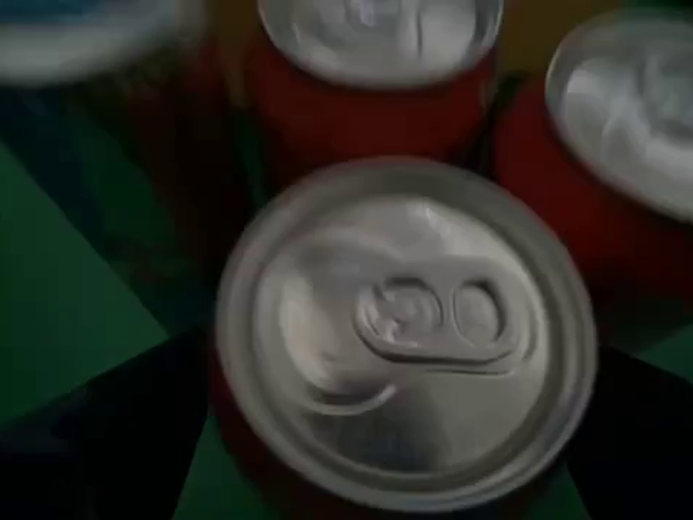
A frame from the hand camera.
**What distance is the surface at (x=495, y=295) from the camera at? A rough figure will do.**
approximately 0.08 meters

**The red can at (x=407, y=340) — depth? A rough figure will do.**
approximately 0.07 meters

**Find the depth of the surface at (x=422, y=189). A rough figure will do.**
approximately 0.08 meters

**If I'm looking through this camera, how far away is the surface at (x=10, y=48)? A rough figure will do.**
approximately 0.08 meters

